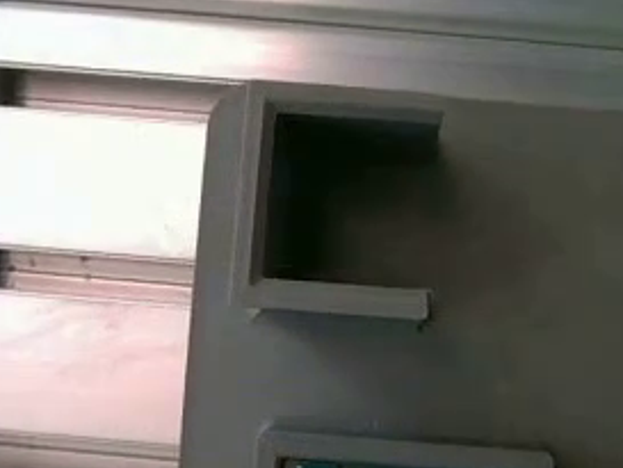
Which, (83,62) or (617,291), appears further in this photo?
(83,62)

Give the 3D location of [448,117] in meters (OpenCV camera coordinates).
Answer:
(0.029, -0.024, 0.191)

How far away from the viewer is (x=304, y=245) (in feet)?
0.615

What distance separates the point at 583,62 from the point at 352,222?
6.2cm

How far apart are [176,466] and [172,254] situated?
0.046 m

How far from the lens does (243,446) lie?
7.39 inches

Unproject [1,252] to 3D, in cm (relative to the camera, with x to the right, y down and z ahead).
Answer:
(-6.9, 0.4, 20.8)

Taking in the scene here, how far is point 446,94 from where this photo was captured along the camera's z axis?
0.198m

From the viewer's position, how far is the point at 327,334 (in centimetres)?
18.8

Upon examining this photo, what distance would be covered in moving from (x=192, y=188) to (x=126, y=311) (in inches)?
1.20

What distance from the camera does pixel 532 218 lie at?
0.615 ft

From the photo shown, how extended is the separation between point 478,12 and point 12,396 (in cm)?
13.2

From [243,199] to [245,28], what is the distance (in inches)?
2.56

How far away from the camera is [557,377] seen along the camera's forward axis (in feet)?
0.604

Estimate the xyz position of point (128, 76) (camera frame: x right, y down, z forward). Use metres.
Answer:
(-0.040, -0.035, 0.205)

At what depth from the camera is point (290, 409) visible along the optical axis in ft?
0.615

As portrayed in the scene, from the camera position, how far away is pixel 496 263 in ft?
0.614

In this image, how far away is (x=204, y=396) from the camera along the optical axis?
0.622ft

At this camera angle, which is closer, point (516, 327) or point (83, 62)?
point (516, 327)

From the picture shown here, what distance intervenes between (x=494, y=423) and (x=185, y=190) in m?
0.083
